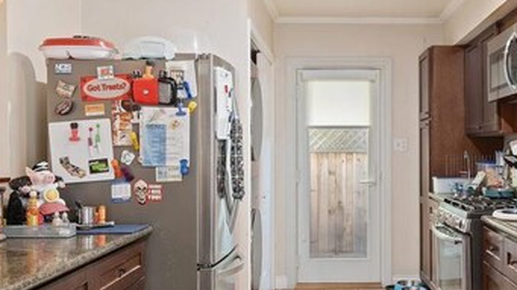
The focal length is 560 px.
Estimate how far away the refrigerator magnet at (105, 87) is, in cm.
264.3
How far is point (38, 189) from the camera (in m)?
2.506
